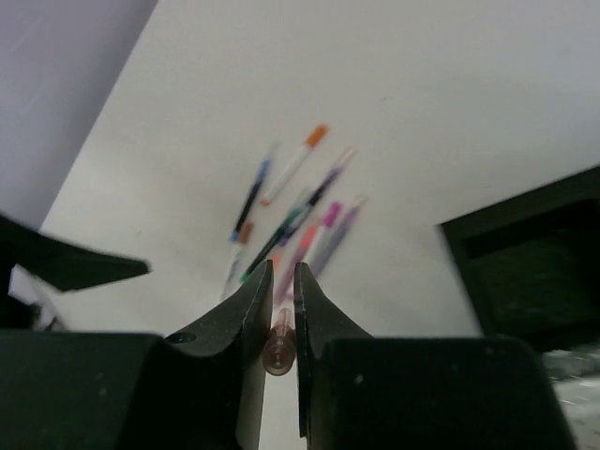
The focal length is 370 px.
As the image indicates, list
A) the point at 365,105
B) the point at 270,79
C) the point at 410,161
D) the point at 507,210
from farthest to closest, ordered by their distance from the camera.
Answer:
the point at 270,79
the point at 365,105
the point at 410,161
the point at 507,210

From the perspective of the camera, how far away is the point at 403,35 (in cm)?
42.6

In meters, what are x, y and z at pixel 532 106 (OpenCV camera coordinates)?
(0.224, -0.119, 0.349)

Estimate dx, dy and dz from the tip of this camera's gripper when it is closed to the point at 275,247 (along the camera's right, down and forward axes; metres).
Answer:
(-0.024, 0.004, 0.300)

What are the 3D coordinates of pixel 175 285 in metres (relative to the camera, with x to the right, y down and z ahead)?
(-0.175, 0.077, 0.514)

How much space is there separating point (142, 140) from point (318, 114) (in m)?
0.32

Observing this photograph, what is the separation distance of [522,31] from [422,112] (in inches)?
4.76

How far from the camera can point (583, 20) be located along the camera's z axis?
0.34 m

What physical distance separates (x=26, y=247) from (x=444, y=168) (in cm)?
36.8

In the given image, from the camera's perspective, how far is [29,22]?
578 mm

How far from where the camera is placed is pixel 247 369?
3.06 inches

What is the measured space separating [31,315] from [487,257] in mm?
377

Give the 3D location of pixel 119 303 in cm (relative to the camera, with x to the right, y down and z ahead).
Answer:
(-27.7, 11.2, 55.9)

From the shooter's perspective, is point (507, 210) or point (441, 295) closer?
point (507, 210)

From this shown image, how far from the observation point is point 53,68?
63.1 centimetres

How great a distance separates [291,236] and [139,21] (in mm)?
564

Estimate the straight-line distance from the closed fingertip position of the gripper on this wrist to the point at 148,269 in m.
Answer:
0.21

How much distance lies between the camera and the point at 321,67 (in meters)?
0.47

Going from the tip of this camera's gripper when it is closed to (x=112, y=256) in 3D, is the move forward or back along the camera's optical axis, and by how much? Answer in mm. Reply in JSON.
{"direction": "forward", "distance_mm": 146}

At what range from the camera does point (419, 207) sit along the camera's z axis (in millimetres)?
380

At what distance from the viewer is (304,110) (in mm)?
470

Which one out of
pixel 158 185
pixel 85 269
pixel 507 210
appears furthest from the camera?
pixel 158 185

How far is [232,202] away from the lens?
494 mm

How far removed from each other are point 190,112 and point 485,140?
0.42m

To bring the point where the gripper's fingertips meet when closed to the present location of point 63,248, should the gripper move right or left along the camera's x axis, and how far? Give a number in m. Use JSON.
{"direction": "left", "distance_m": 0.171}

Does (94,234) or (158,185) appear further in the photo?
(94,234)
